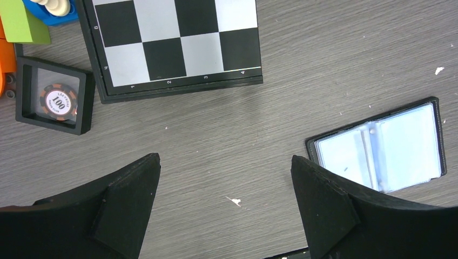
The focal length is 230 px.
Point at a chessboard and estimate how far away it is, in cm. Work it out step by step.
Pixel: (172, 47)
Endpoints: (88, 52), (258, 36)
Apparent size = √((258 - 88)² + (52 - 36)²) = 171 px
Real size ≈ 15.7 cm
Depth = focal length × real size / apparent size = 230 × 15.7 / 171 = 21.1 cm
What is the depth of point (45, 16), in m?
0.221
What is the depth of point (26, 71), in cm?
24.1
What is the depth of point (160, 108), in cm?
26.8
